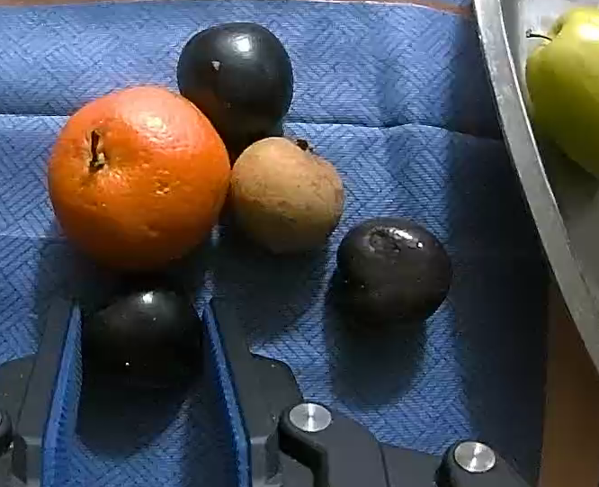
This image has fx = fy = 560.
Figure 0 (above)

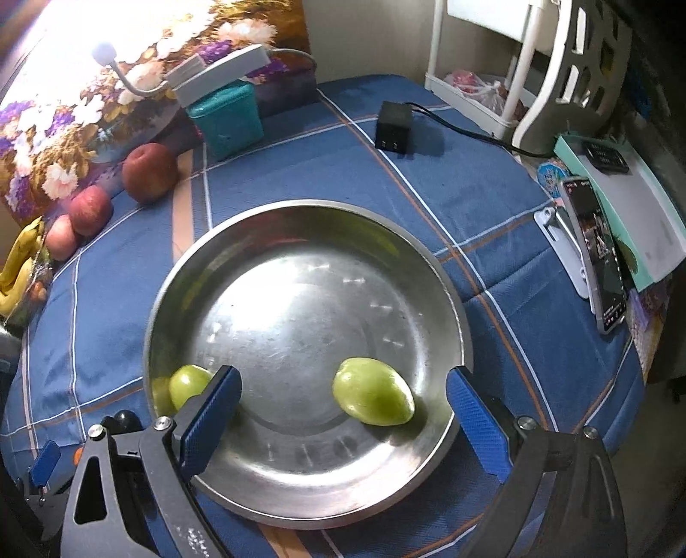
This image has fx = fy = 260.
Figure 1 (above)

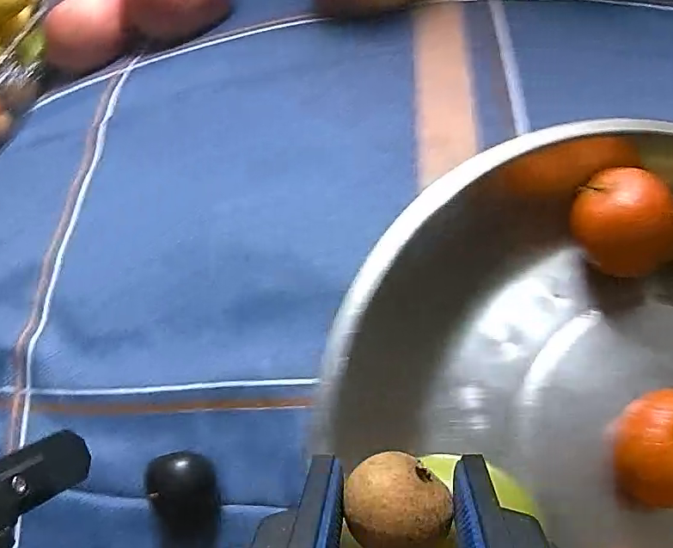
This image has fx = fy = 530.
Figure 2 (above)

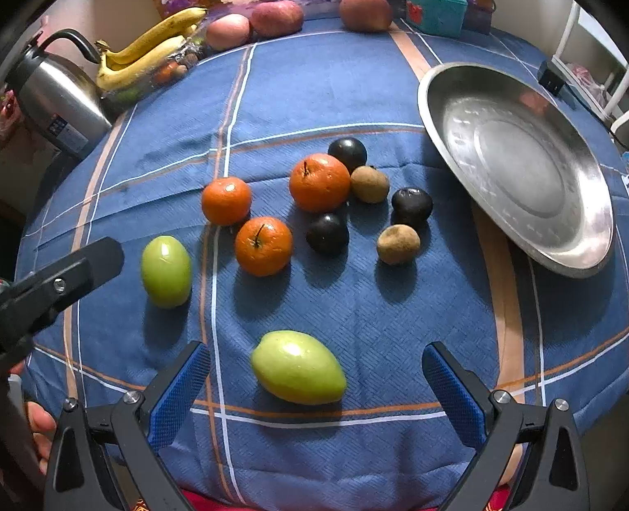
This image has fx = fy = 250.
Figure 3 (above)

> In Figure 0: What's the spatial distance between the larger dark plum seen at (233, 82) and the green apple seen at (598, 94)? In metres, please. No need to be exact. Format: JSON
{"answer_m": 0.09}
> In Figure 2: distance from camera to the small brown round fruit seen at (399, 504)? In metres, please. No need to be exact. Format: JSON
{"answer_m": 0.10}
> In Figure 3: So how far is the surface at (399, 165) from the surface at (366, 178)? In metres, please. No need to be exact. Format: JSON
{"answer_m": 0.04}
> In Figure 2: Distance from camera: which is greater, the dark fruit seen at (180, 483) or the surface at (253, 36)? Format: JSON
{"answer": "surface at (253, 36)"}
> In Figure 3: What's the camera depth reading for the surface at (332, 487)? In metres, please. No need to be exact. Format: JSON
{"answer_m": 0.11}
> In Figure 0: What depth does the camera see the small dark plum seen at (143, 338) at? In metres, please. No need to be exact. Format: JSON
{"answer_m": 0.11}
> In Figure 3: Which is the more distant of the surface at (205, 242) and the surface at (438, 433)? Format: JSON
{"answer": "surface at (205, 242)"}
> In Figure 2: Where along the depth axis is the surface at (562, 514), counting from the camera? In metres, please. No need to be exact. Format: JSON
{"answer_m": 0.15}
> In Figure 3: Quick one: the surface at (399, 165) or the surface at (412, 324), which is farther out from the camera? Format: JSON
{"answer": "surface at (399, 165)"}
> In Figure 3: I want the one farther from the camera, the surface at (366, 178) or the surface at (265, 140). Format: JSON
{"answer": "surface at (265, 140)"}
